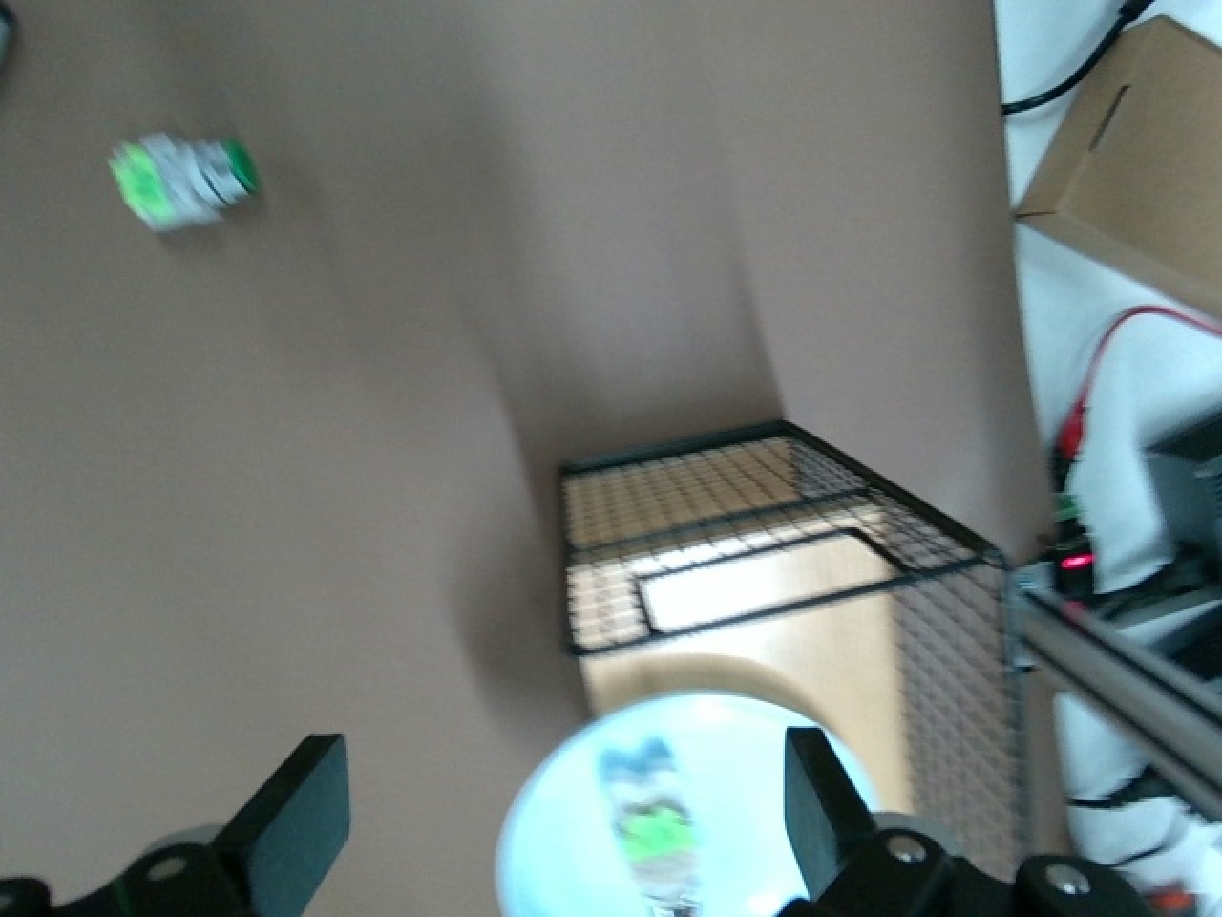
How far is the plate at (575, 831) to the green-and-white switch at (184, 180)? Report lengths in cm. 39.8 centimetres
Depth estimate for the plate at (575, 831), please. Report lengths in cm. 34.7 centimetres
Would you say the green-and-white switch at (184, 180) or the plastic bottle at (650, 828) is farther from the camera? The green-and-white switch
